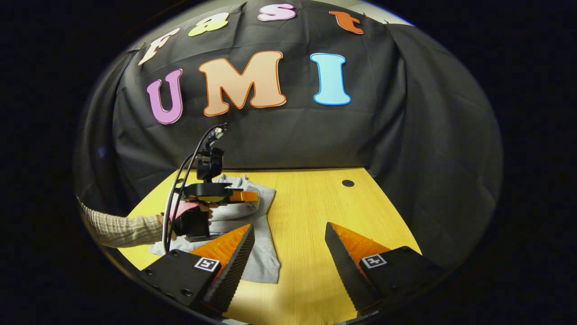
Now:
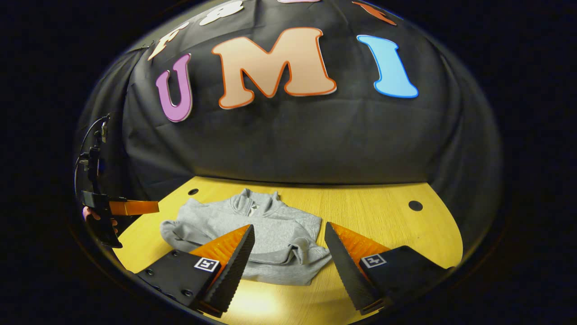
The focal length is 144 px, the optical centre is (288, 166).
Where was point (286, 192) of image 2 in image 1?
[251, 175]
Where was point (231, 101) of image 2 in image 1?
[212, 110]
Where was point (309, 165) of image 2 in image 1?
[267, 156]
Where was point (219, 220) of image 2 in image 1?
hidden
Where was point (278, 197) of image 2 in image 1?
[246, 178]
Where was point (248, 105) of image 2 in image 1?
[224, 114]
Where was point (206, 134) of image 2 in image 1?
[192, 134]
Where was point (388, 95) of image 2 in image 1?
[324, 104]
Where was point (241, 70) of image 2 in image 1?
[221, 87]
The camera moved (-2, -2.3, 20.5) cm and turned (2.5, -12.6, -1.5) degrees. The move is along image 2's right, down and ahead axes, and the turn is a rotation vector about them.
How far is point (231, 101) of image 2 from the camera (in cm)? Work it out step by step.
In image 1: (212, 110)
Lens distortion: too large to triangulate
Depth by eye ≈ 40.0 cm
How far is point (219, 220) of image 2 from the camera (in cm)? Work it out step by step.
In image 1: hidden, so can't triangulate
Depth by eye ≈ 33.8 cm
